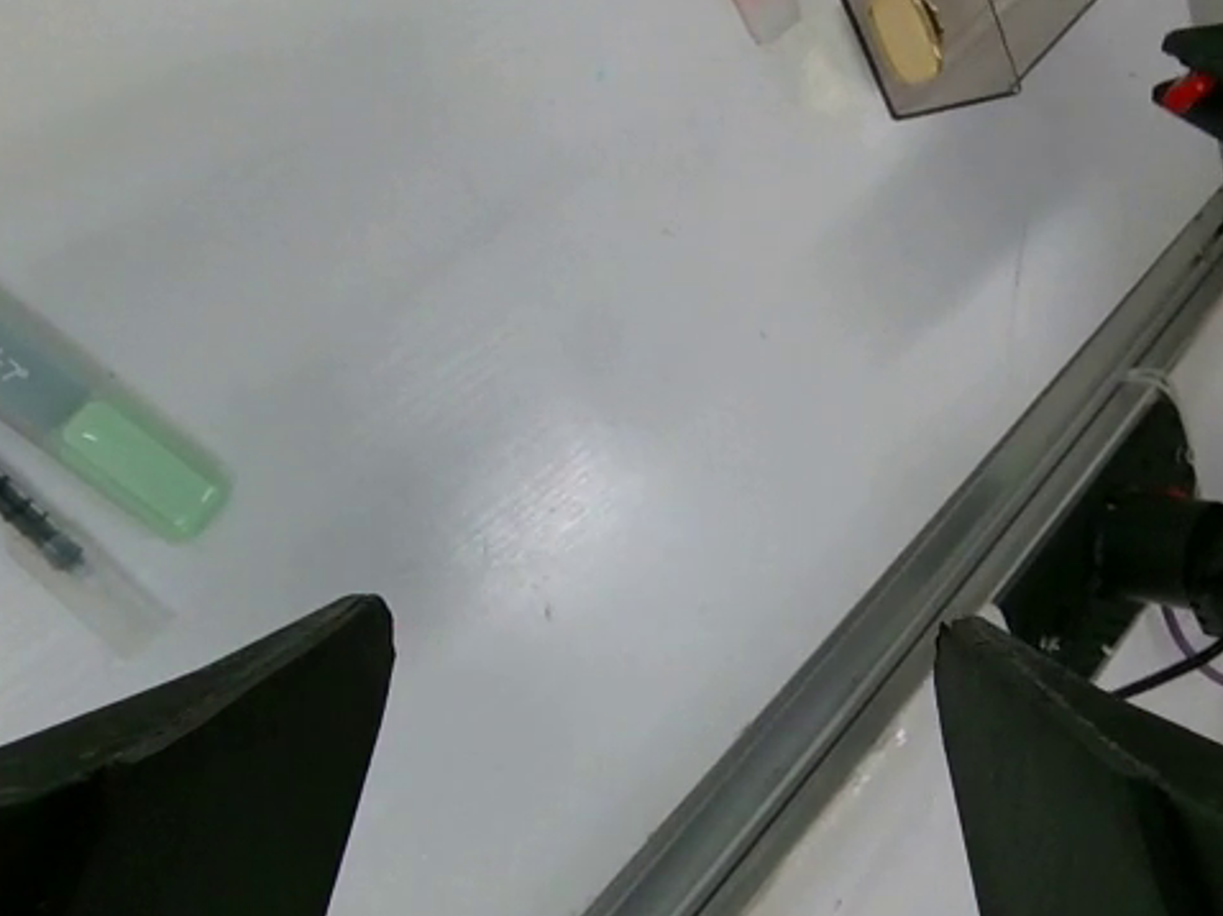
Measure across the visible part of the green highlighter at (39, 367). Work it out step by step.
True span: about 2.6 cm
Endpoints: (0, 419), (63, 338)
Apparent span = sqrt((63 - 0)^2 + (419 - 338)^2) = 103 px
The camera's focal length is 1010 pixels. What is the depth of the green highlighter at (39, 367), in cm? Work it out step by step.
Depth = focal length * true span / apparent span = 1010 * 2.6 / 103 = 25.5 cm
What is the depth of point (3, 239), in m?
0.254
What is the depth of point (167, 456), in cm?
27.8
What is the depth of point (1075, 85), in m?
0.538
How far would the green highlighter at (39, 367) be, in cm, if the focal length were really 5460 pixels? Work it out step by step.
Depth = focal length * true span / apparent span = 5460 * 2.6 / 103 = 137.8 cm
